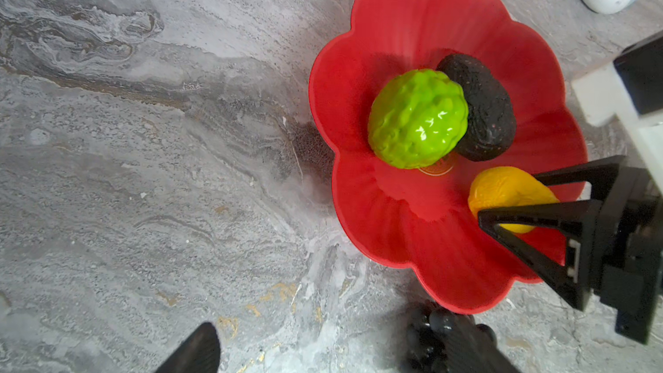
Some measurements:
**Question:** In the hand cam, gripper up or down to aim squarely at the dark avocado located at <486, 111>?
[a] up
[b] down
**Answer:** a

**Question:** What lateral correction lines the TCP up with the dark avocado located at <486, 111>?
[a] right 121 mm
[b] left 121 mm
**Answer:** a

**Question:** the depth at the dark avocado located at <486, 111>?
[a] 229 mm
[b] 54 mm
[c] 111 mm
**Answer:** a

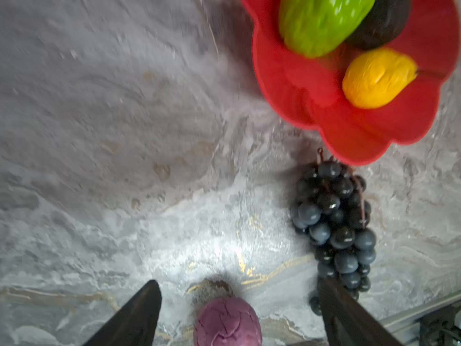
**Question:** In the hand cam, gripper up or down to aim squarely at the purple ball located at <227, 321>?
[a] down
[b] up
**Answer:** a

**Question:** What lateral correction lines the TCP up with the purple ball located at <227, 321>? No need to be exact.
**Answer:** Left 9 mm

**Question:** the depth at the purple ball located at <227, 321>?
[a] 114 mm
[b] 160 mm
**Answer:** b

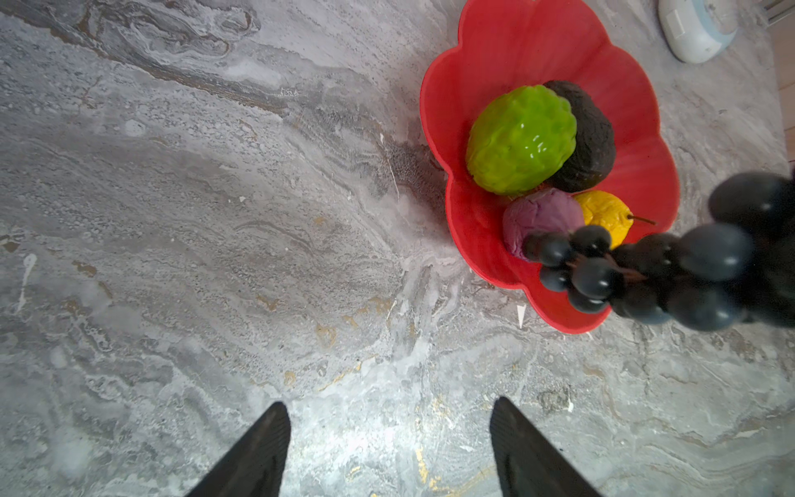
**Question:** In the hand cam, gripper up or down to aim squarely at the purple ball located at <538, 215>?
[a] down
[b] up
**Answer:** b

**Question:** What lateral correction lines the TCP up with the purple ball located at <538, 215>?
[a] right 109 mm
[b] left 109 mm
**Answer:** a

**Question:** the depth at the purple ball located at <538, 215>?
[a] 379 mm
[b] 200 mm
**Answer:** b

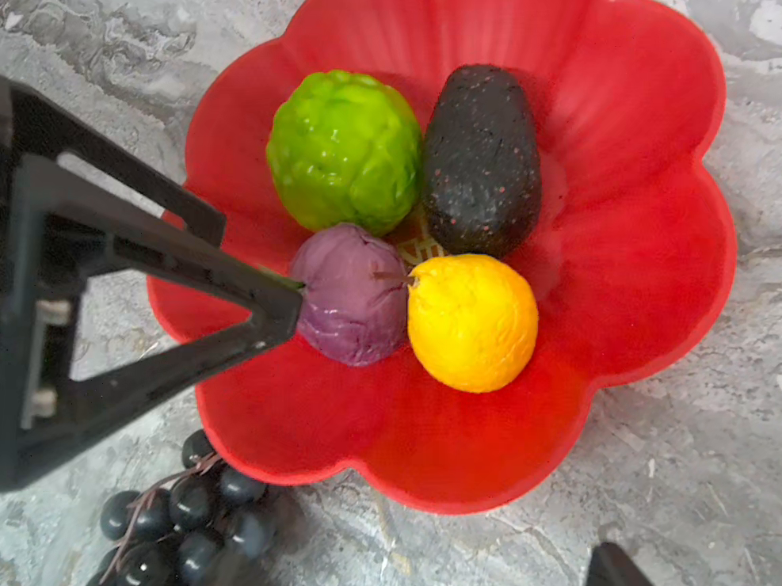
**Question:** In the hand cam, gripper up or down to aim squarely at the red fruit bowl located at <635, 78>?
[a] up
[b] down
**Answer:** a

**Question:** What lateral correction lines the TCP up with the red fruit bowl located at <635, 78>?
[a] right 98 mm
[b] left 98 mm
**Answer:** a

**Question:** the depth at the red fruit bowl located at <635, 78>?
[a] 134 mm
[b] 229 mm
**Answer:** b

